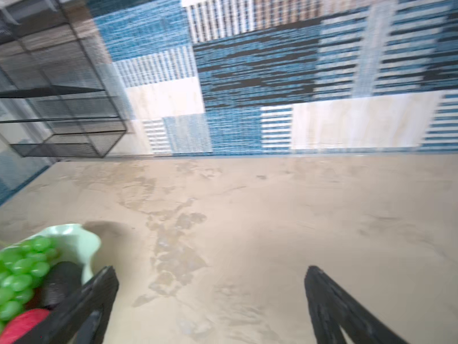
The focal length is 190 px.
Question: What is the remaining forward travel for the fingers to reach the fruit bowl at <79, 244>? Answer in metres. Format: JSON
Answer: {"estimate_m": 0.183}

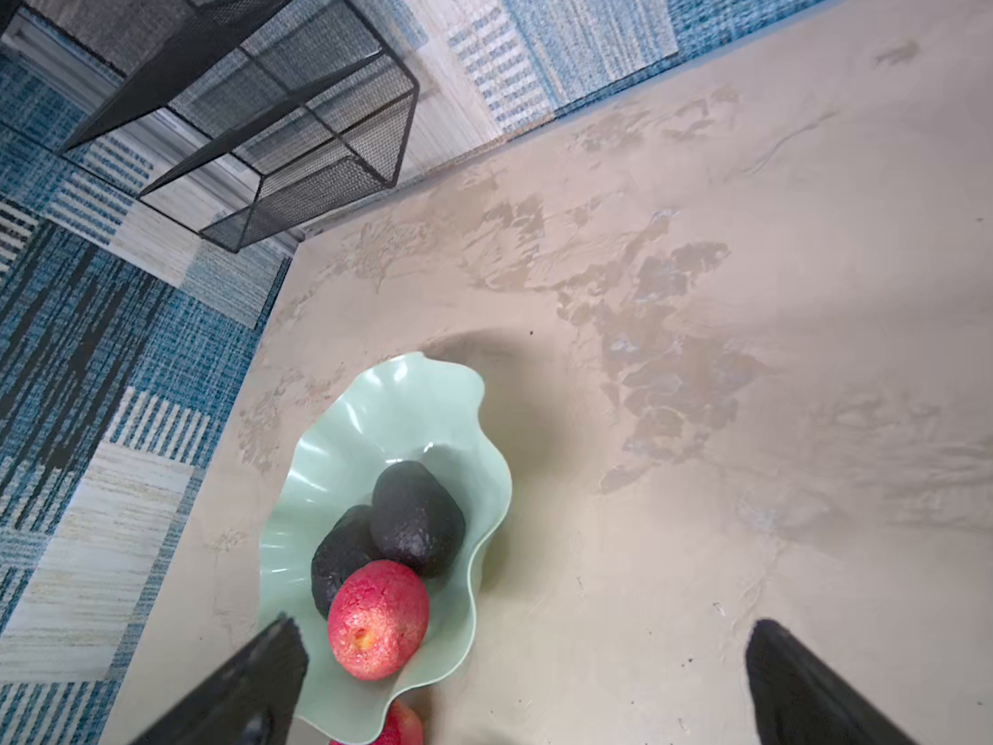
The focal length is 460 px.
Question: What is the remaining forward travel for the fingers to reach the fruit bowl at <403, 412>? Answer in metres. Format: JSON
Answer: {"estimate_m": 0.259}

